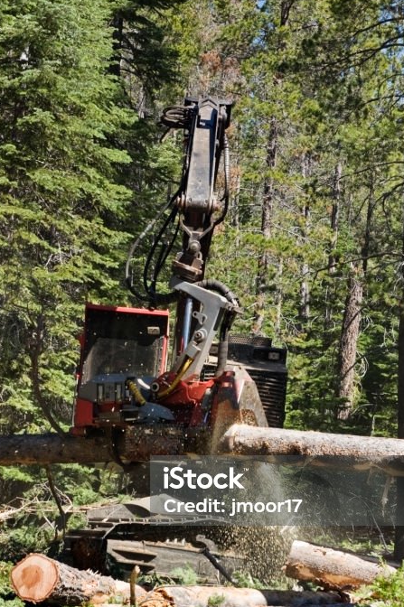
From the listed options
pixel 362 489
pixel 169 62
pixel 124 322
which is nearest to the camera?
pixel 124 322

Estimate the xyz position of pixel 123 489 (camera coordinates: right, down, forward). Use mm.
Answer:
(-1763, 4164, 20846)

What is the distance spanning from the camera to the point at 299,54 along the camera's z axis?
17.1 metres

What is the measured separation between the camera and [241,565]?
35.2 feet

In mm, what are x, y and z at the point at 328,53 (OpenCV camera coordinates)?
(2227, -4391, 16572)

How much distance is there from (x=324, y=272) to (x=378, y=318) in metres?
10.8

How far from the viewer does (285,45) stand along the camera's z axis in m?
23.9

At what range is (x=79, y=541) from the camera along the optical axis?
10.5 metres

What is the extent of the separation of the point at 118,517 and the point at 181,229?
11.4 feet

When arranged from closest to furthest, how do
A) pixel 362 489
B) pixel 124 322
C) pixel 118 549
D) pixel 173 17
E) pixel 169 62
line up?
pixel 118 549
pixel 124 322
pixel 362 489
pixel 169 62
pixel 173 17

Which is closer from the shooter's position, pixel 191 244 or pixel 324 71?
pixel 191 244

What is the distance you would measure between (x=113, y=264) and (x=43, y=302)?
2.04 m

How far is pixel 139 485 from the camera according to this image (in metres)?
14.4

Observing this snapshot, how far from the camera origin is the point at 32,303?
16.7 metres

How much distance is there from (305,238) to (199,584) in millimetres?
15239

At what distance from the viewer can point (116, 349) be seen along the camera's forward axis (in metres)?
13.3

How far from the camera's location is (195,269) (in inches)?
412

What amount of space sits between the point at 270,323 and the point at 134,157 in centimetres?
518

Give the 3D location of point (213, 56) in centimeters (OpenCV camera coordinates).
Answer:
(48, -1011, 3865)

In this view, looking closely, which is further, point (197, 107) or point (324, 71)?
point (324, 71)

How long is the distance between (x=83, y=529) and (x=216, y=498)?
1.61m

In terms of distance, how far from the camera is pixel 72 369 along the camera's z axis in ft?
66.6

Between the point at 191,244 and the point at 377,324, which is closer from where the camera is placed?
the point at 191,244
